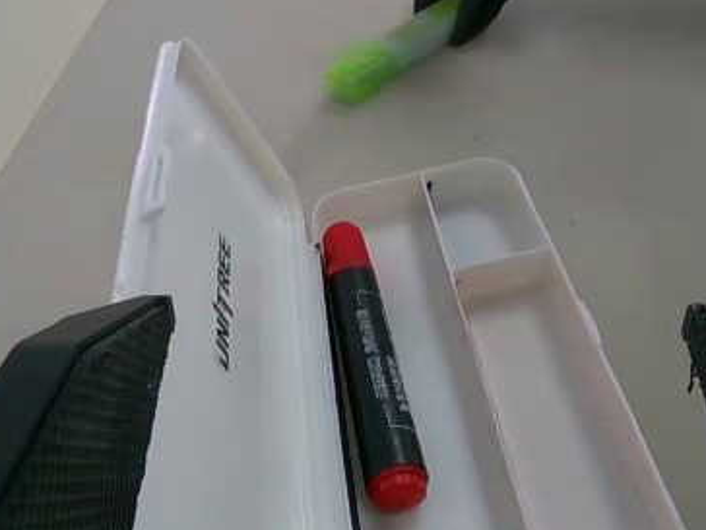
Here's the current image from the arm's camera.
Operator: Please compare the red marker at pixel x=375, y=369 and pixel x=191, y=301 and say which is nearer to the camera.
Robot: pixel x=191, y=301
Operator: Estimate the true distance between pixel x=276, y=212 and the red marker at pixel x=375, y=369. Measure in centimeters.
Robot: 7.1
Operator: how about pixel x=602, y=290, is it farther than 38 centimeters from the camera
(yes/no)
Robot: No
